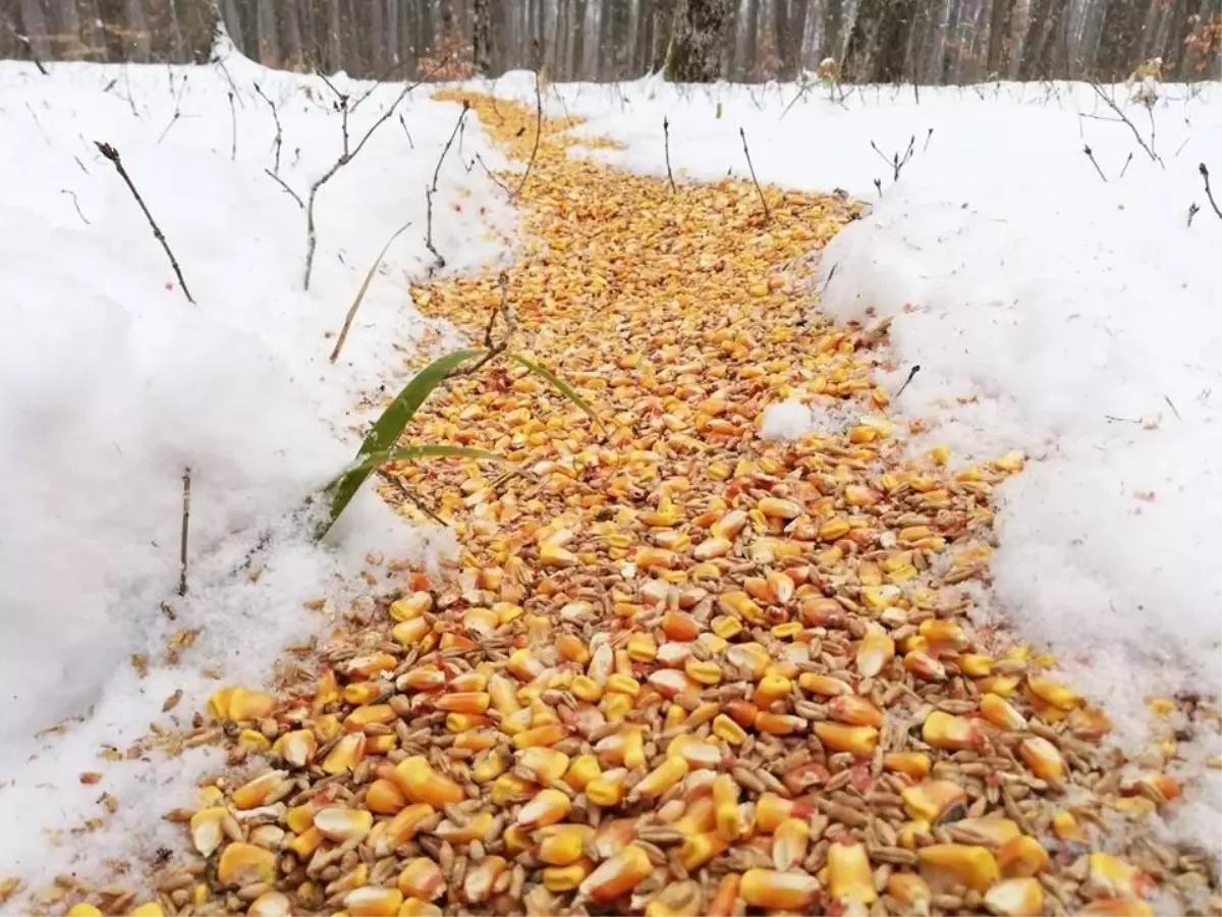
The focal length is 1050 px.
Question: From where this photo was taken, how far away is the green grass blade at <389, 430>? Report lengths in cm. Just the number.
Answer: 22.7

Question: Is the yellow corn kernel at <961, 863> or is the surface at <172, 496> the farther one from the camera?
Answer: surface at <172, 496>

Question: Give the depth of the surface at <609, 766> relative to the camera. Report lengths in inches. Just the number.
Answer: 7.3

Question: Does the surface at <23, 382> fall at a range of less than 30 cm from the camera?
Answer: Yes

